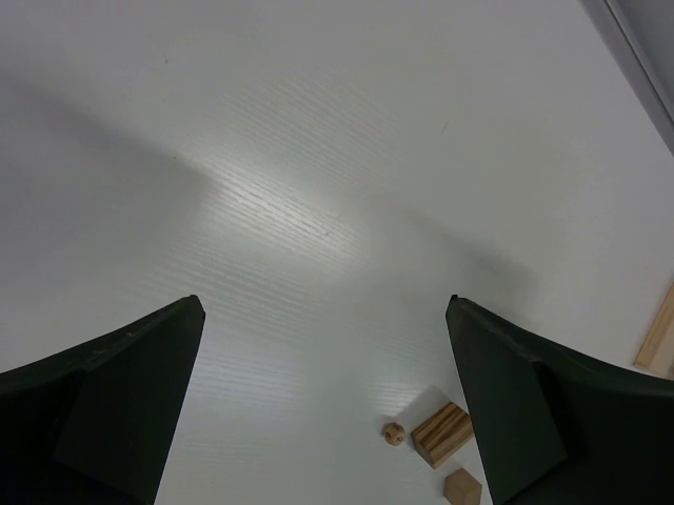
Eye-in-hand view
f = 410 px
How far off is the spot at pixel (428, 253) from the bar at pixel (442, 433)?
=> 19.1 centimeters.
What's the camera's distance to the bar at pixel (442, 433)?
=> 41.4 centimeters.
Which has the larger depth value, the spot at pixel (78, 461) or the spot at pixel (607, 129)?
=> The spot at pixel (607, 129).
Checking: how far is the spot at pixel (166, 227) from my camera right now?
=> 24.9 centimeters.
